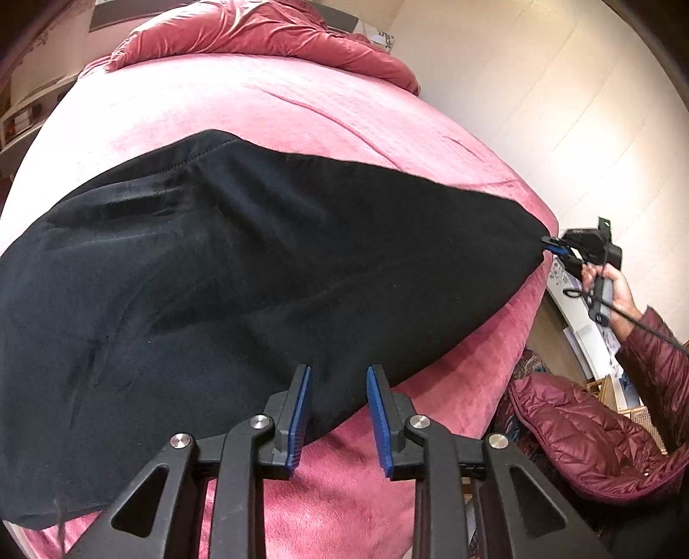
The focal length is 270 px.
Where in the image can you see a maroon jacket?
(603, 430)

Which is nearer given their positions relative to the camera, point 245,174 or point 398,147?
point 245,174

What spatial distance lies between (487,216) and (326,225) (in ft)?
0.872

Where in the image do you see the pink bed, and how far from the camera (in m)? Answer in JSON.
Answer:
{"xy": [241, 107], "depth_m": 0.311}

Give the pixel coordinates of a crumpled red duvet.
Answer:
[258,34]

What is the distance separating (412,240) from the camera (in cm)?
23.8

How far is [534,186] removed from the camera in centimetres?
134.8

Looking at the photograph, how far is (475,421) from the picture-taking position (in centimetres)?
19.6

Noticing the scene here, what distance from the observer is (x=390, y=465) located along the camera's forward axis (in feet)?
0.208

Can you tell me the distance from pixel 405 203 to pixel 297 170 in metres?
0.113

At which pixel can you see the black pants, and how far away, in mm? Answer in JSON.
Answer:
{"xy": [224, 275], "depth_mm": 153}

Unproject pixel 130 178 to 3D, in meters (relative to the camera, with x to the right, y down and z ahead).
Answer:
(-0.173, -0.101, 0.153)

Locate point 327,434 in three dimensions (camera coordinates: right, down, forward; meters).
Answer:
(-0.006, 0.083, 0.150)

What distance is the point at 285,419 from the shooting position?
77mm

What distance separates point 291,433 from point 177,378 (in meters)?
0.083

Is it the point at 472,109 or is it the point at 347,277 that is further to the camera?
the point at 472,109

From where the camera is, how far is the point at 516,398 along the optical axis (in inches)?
9.21

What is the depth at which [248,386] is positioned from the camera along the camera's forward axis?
0.128 m

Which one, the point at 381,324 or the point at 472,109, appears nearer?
the point at 381,324

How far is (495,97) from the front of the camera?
124.9 cm

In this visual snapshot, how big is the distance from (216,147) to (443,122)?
1.043 m
